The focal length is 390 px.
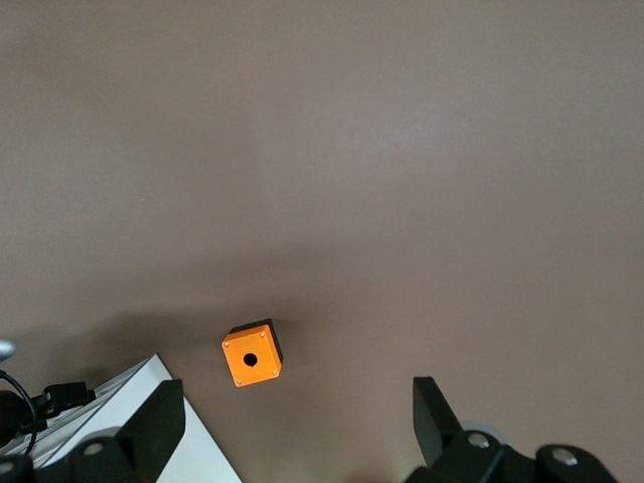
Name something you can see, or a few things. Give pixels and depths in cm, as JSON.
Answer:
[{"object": "orange box", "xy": [252, 354], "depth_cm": 61.4}]

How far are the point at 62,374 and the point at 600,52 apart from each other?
1027 mm

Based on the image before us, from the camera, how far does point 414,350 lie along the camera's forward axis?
66.1cm

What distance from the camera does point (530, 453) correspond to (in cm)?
68.3

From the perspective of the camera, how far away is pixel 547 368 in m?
0.659

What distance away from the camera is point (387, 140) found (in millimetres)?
610

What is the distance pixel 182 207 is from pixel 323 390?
1.288ft

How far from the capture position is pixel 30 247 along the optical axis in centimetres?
65.1

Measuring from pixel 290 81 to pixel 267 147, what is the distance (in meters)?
0.107

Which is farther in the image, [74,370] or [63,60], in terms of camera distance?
[74,370]

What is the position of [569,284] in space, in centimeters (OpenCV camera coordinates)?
(40.3, 6.8, 63.6)

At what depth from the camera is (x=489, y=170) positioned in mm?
612

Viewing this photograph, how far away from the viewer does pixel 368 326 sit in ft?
2.155

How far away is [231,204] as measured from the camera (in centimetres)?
63.2

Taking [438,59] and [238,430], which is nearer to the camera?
[438,59]

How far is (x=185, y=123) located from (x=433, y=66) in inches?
15.52

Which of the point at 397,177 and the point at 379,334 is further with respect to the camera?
the point at 379,334

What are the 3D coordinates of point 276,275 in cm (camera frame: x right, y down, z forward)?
(-8.0, 5.3, 64.8)
